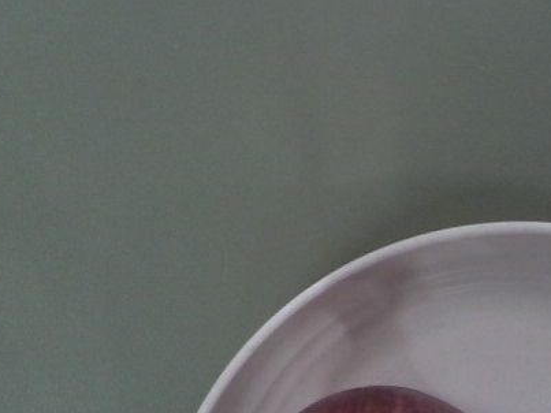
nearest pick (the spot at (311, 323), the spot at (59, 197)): The spot at (311, 323)
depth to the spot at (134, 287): 0.208 m
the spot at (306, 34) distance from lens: 0.196 m
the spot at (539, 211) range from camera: 0.188 m
